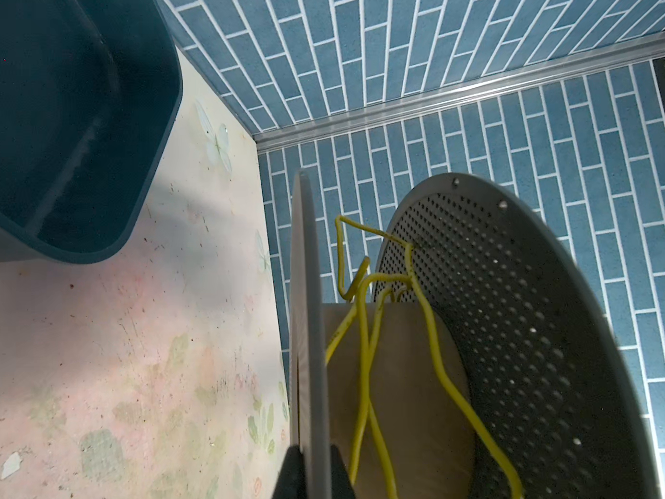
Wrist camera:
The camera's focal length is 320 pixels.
Along the camera's viewing axis, the spot at pixel <224, 208> is 0.507m out.
The z-distance from the camera to the spot at pixel <314, 0> is 0.465m.
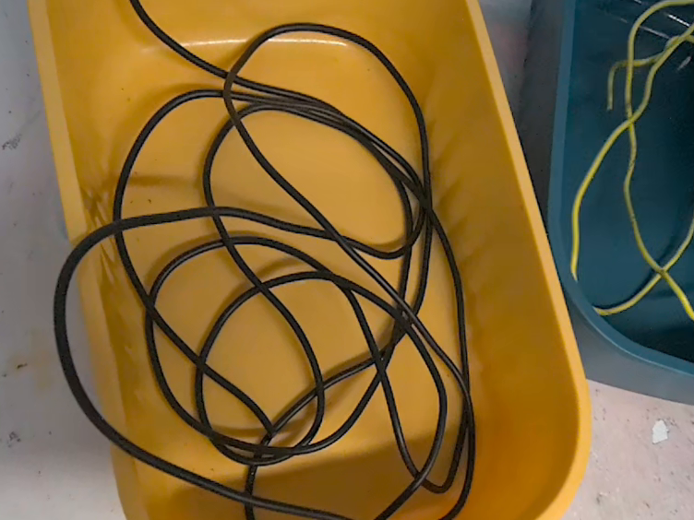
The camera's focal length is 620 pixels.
Along the camera's viewing axis, the spot at pixel <544, 455> is 0.225m out.
The z-distance from the camera to the spot at pixel <302, 125> is 0.310m.
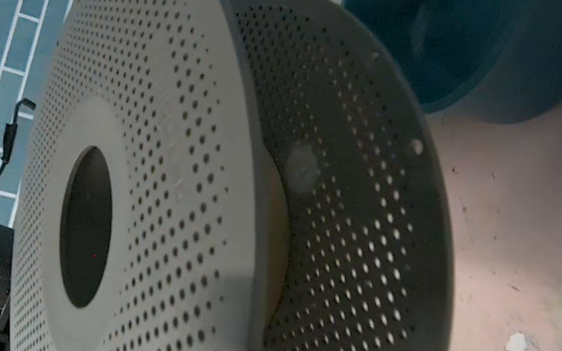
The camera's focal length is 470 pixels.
Along the camera's viewing axis, the spot at pixel <361, 202> is 0.150m out.
The z-distance from the camera to the spot at pixel <114, 261> is 0.139m.
